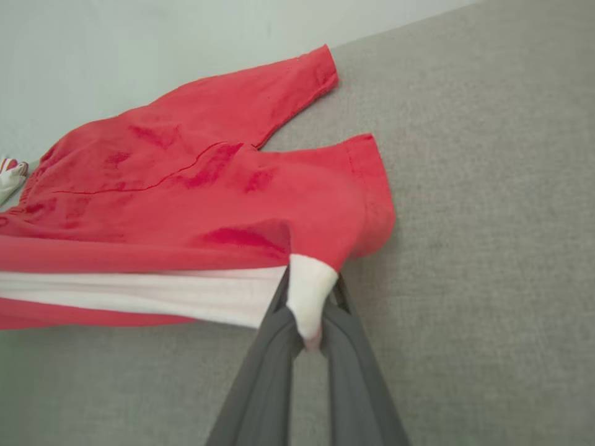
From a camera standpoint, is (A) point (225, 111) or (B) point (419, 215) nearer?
(B) point (419, 215)

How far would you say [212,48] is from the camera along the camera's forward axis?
511 mm

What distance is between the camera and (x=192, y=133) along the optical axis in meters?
0.239

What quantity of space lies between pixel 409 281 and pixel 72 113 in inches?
30.16

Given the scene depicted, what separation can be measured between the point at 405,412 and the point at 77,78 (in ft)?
2.407

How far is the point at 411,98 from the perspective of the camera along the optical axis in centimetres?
21.4

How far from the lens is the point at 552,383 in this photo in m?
0.104

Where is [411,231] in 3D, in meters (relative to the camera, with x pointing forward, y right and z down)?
(0.155, 0.059, 0.004)

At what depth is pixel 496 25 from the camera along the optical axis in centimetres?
23.8

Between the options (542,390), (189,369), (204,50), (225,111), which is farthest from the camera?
(204,50)

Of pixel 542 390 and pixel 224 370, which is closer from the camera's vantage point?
pixel 542 390

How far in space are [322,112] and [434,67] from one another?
93 millimetres

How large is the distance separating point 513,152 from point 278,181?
0.133 metres

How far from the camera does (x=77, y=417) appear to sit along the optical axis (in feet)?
0.577

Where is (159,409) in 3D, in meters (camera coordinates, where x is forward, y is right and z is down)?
(0.159, -0.071, 0.096)

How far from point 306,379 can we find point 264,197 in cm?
10.2

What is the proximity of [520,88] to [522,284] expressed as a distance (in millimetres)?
137

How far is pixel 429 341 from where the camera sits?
12.7cm

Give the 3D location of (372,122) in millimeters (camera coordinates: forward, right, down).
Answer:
(212, 53, -71)

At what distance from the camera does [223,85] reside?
0.268m

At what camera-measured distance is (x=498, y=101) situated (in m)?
0.184

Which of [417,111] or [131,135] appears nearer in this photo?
[417,111]

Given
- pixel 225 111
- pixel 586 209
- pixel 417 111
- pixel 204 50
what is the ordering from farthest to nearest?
1. pixel 204 50
2. pixel 225 111
3. pixel 417 111
4. pixel 586 209
